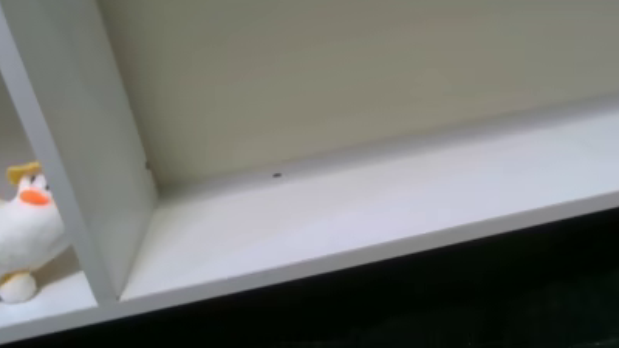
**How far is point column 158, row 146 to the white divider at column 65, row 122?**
My estimate is 17.8 centimeters.

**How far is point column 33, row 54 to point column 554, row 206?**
My estimate is 31.5 centimeters.

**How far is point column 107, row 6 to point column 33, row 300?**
My estimate is 23.8 centimeters.

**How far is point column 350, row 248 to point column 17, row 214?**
My estimate is 21.0 centimeters.

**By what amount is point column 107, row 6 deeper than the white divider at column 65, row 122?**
My estimate is 13.1 centimeters.

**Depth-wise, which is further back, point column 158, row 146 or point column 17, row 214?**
Farther: point column 158, row 146

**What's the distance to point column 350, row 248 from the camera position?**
Looks like 31.3 centimeters.

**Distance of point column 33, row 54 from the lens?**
Roughly 27.5 centimeters.

